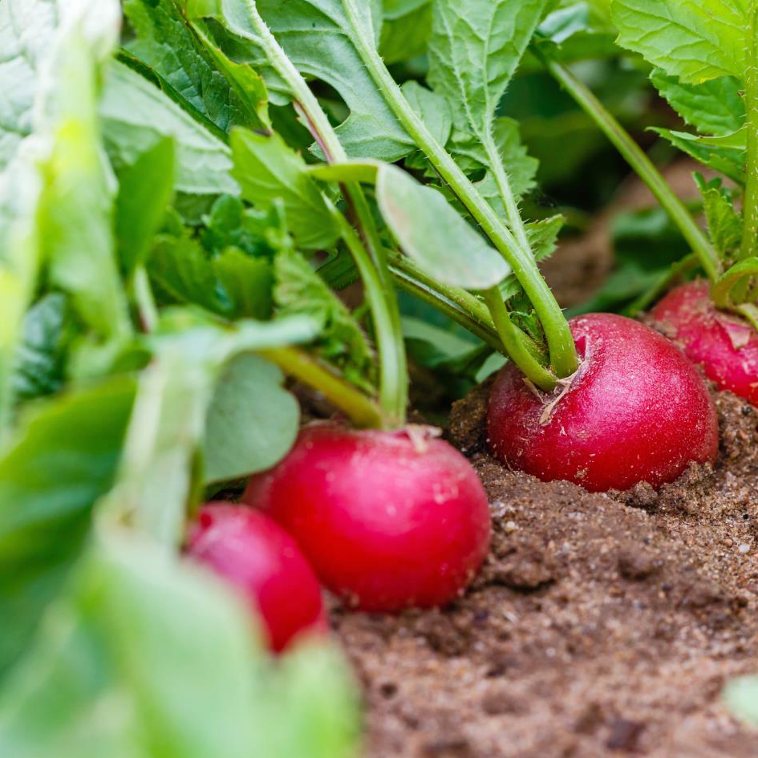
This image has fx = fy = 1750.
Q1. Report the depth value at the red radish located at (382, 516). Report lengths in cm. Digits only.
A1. 21.8

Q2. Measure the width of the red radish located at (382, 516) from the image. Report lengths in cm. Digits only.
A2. 3.0

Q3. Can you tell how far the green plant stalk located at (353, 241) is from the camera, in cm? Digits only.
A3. 23.2

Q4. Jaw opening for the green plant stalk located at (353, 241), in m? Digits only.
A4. 0.004

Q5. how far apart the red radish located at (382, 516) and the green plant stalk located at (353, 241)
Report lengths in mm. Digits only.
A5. 38

